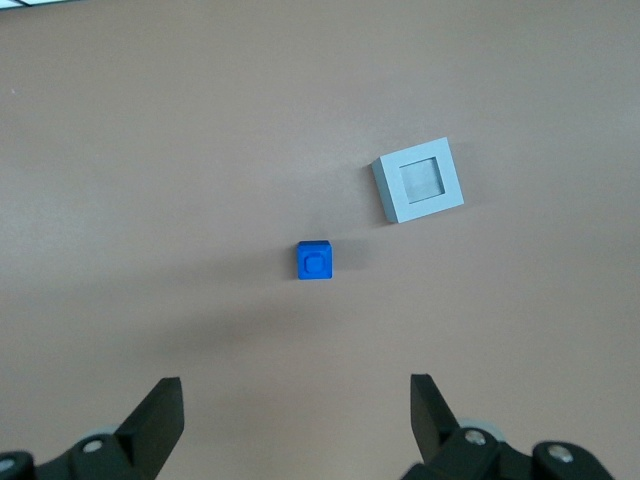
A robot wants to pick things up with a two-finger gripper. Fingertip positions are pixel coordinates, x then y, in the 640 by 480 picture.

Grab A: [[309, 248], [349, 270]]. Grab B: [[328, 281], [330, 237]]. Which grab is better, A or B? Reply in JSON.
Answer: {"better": "B", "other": "finger_hits_object"}

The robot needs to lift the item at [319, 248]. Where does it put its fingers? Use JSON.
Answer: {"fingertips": [[290, 259], [338, 259]]}

